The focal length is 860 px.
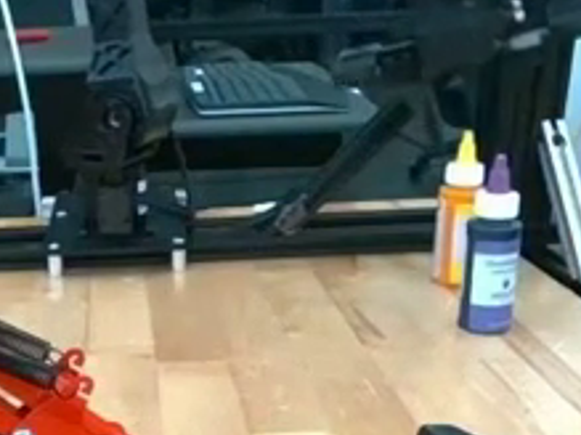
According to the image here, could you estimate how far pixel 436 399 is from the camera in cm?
52.8

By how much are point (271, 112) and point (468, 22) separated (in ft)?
1.875

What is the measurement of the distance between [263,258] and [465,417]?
1.038 ft

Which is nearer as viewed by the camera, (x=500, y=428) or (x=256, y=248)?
(x=500, y=428)

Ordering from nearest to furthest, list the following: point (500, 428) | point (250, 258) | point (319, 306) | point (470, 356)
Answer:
point (500, 428) < point (470, 356) < point (319, 306) < point (250, 258)

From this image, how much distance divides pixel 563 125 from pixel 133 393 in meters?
0.465

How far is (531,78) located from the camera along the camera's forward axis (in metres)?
0.784

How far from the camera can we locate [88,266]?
747mm

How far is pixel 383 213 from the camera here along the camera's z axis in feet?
2.824

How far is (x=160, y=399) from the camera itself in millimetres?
511

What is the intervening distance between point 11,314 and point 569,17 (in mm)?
447

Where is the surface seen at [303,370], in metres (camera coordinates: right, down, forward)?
(0.007, 0.099, 0.561)

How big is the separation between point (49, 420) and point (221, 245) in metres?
0.481

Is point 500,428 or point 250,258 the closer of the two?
point 500,428

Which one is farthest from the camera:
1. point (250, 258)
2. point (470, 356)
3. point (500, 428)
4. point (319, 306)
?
point (250, 258)

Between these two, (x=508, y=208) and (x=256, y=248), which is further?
(x=256, y=248)

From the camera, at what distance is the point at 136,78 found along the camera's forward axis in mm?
698

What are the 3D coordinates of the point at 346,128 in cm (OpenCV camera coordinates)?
(6.4, -11.2, 116.1)

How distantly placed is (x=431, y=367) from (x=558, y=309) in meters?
0.160

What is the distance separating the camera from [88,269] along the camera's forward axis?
0.746 meters

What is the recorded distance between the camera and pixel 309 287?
719 mm

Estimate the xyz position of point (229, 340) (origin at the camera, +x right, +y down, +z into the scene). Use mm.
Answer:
(-44, 86, 599)

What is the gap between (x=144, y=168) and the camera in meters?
0.739
